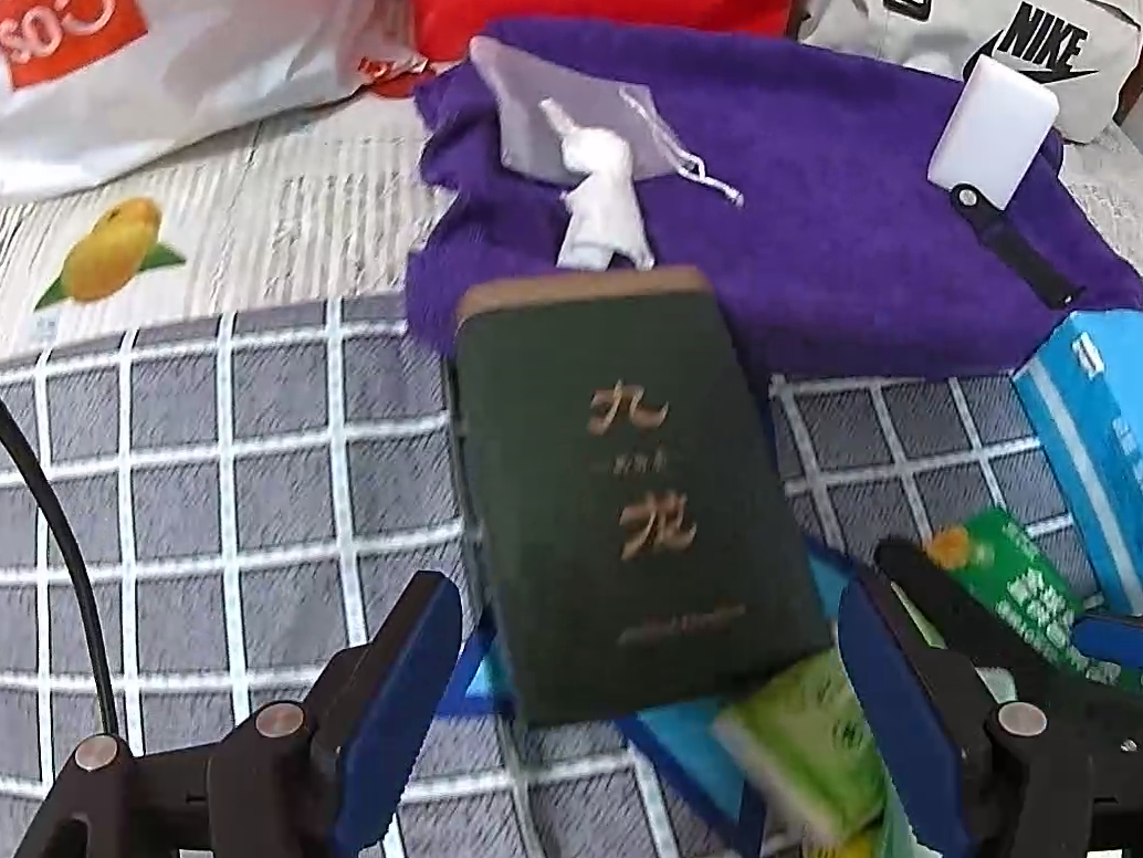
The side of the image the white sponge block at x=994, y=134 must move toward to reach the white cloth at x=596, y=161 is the left.
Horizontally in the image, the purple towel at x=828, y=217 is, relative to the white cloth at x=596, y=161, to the right.
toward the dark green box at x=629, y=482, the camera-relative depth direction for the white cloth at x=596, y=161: closer
